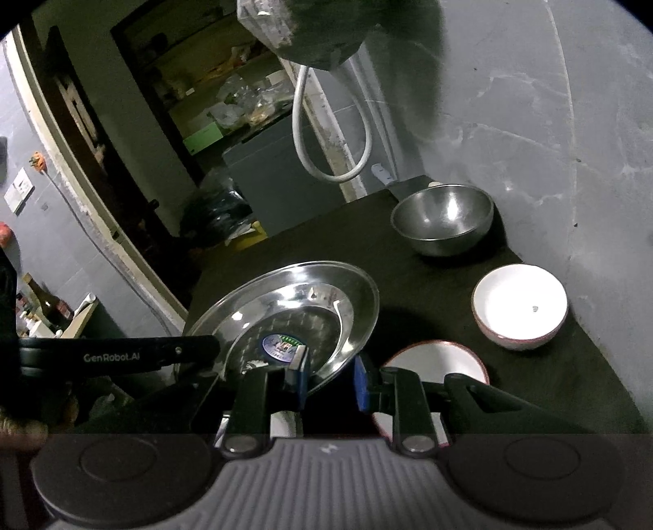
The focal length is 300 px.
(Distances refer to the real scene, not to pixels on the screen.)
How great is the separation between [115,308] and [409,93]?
109.3 centimetres

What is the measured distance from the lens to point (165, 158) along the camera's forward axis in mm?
1639

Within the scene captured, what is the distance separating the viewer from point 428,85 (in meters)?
0.314

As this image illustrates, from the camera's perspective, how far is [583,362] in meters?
0.178

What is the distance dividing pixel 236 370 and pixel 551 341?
10.16 inches

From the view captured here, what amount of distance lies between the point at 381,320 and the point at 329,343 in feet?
0.431

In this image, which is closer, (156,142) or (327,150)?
(327,150)

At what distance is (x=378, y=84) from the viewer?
50.1cm

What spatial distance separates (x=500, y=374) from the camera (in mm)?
212

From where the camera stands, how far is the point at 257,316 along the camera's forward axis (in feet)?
0.767

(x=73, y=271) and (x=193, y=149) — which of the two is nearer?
(x=73, y=271)

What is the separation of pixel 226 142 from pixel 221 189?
0.342 metres

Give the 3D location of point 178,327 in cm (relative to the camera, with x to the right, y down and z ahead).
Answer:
(-54.8, 16.3, 98.3)

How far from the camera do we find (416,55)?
0.292m

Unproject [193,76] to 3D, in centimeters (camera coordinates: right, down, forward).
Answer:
(-87.3, -130.6, 145.0)

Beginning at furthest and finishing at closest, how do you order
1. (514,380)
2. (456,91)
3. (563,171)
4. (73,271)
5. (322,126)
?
(73,271) → (322,126) → (456,91) → (514,380) → (563,171)

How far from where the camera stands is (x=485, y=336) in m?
0.244

